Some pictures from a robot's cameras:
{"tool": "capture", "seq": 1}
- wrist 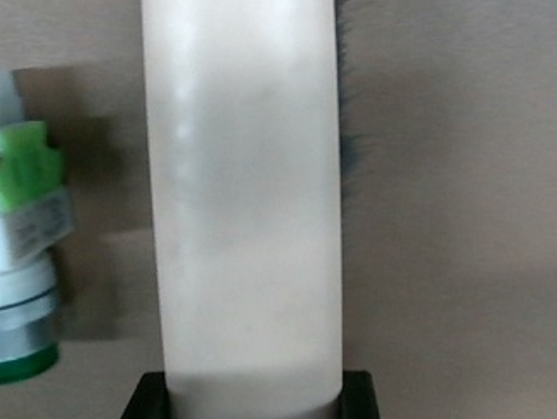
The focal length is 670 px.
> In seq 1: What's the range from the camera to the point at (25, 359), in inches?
About 6.9 in
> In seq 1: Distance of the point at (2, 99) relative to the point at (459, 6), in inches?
About 4.6 in
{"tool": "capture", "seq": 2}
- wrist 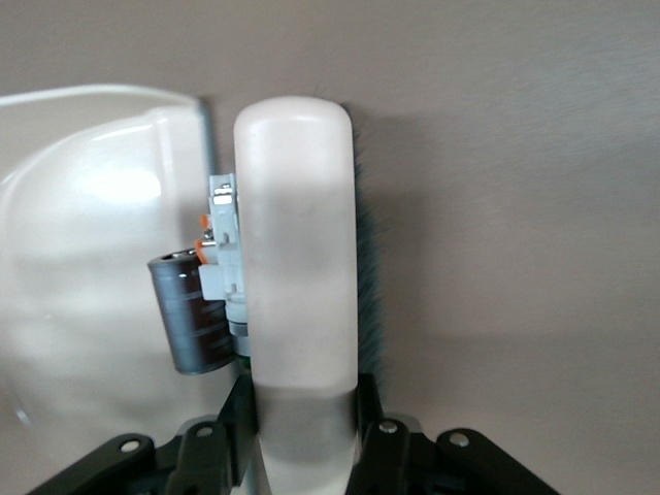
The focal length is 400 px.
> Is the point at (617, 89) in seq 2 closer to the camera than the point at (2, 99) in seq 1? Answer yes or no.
Yes
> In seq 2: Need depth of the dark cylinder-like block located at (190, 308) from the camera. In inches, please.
About 5.9 in
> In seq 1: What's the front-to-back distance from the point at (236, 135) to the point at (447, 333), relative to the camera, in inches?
About 2.4 in
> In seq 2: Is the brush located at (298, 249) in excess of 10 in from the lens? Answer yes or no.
No
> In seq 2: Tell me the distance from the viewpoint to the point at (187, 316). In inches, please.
About 5.9 in
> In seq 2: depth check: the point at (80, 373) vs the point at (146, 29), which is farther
The point at (80, 373)
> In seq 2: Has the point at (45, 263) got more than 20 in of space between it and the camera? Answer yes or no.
No
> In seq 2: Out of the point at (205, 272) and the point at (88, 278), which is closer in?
The point at (205, 272)
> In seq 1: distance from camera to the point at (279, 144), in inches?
About 4.9 in
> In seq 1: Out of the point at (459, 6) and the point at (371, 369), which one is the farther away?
The point at (371, 369)
